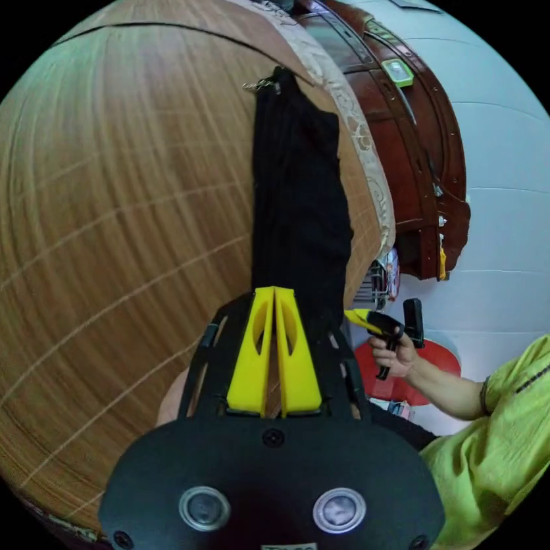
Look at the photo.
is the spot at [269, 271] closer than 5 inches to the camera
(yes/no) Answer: No.
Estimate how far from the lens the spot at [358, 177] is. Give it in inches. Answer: 26.5 inches.
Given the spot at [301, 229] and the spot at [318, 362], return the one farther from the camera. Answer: The spot at [301, 229].
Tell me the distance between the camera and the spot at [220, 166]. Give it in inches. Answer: 8.4 inches.
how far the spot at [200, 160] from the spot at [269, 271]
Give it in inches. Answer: 6.6 inches.
